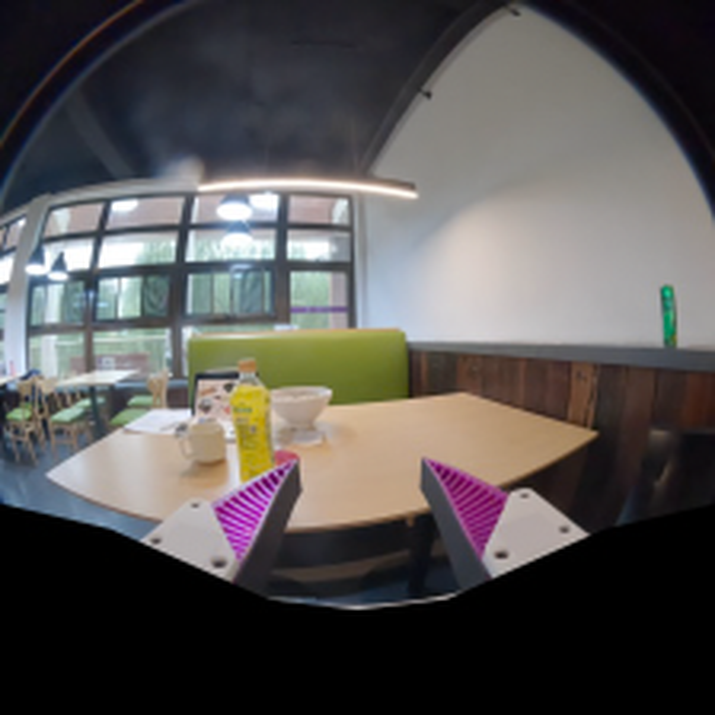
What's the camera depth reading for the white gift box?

white gift box not found

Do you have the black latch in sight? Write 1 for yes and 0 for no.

0

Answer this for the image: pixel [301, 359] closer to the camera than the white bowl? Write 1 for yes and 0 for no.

0

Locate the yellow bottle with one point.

[250, 422]

